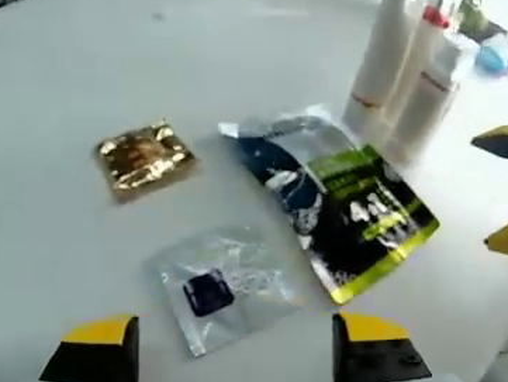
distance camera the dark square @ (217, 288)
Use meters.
0.154 meters
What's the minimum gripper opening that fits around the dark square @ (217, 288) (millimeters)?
23 millimeters
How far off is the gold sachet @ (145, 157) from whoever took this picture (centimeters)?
21.2 centimeters
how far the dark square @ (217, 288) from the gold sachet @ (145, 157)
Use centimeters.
11.0 centimeters
